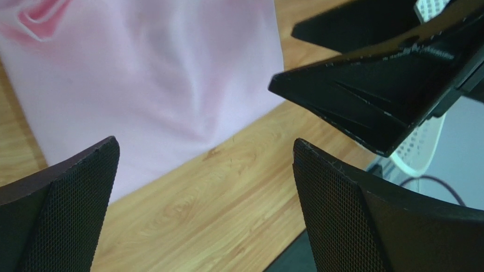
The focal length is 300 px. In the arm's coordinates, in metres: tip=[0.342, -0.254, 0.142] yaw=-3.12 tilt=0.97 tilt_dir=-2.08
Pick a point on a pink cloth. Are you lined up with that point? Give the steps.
Pink cloth: at (130, 19)
Going straight down, the gripper lands at: (112, 118)
Gap right in the image: about 0.012 m
Gap up in the image: about 0.082 m
Image right, in the arm's axes = (cos(yaw), sin(yaw)) = (cos(-3.12), sin(-3.12)) = (-1.000, -0.022)
Image up, in the arm's axes = (-sin(yaw), cos(yaw)) = (0.022, -1.000)
Move = gap right * image right + gap up * image up = 0.012 * (-1.000, -0.022) + 0.082 * (0.022, -1.000) = (-0.010, -0.082) m
New position = tip + move = (0.342, -0.254) + (-0.010, -0.082) = (0.332, -0.336) m
Length of the move = sqrt((-0.010)^2 + (-0.082)^2) = 0.083 m
Lined up (within 0.02 m)? 0.083 >= 0.02, so no
